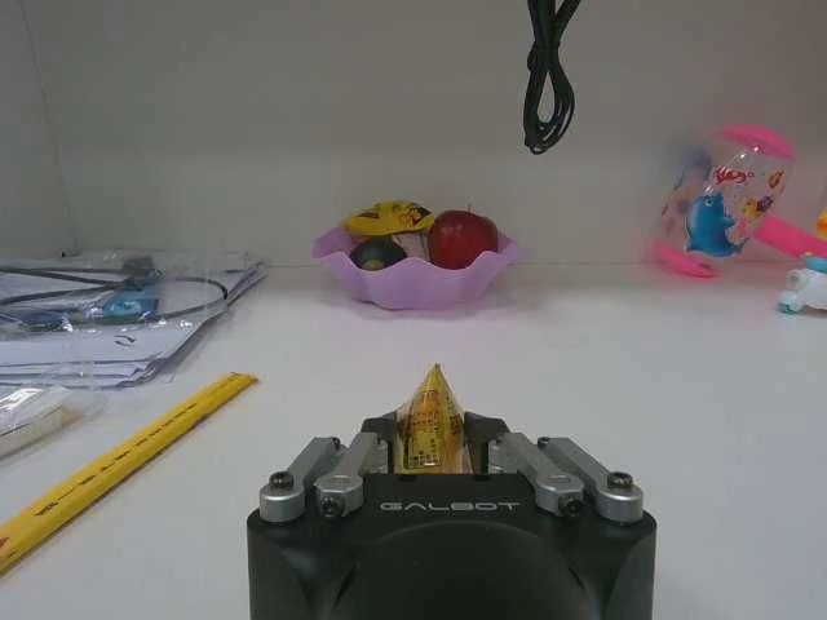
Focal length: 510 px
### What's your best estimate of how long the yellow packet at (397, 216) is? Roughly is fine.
93 mm

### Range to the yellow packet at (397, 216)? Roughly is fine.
542 mm

